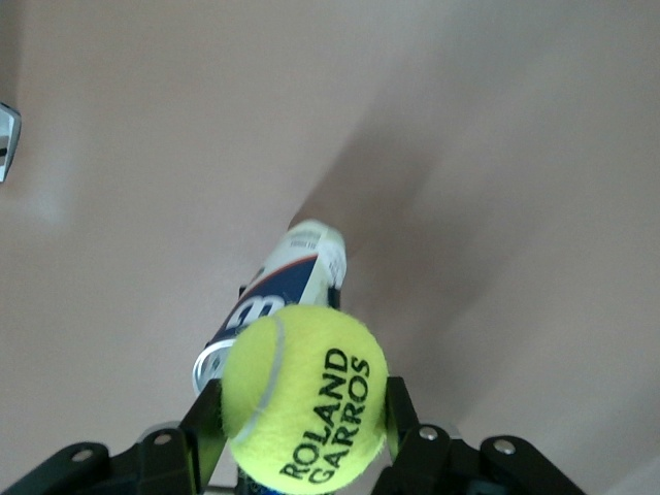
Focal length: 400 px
> Which one is deeper in the image, point 32,195 or point 502,151?
[a] point 502,151
[b] point 32,195
[b] point 32,195
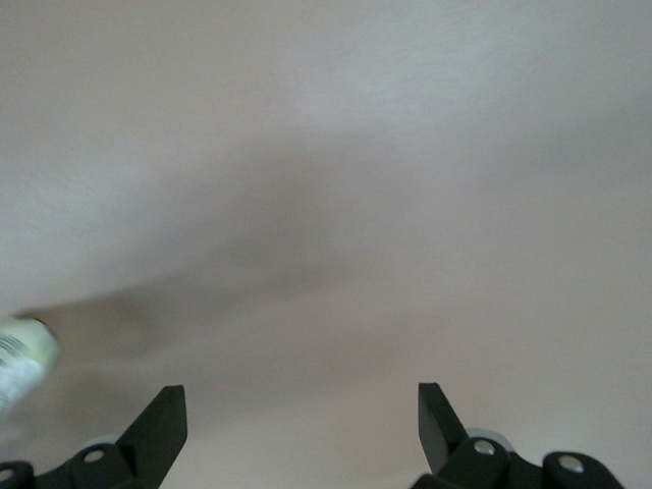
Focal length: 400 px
> Which one is deeper in the image, point 346,392 or point 317,171?
[a] point 346,392
[b] point 317,171
[a] point 346,392
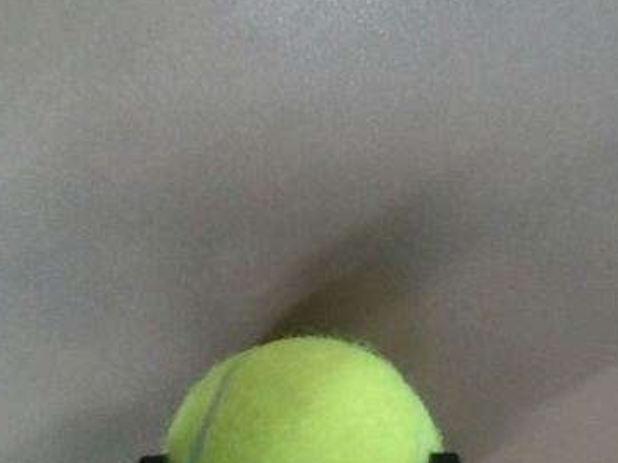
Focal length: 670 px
> Which one is deeper in the image, point 556,100 or point 121,439?
[a] point 556,100
[b] point 121,439
[b] point 121,439
